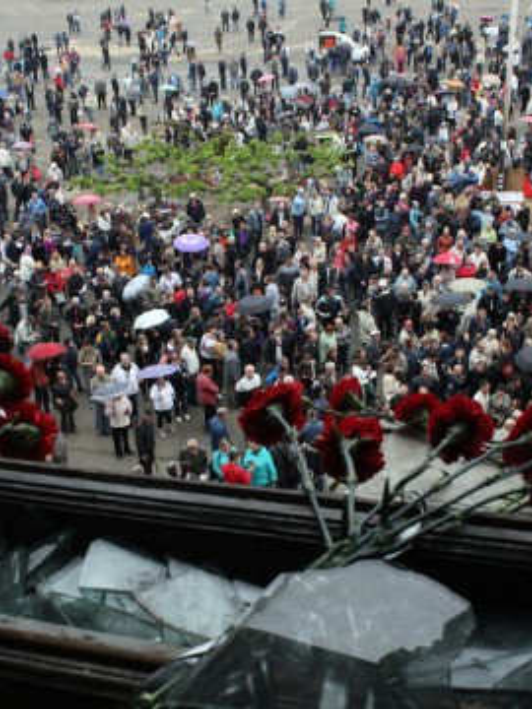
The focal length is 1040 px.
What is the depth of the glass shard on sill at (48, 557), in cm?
359.6
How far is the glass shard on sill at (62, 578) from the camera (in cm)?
346.3
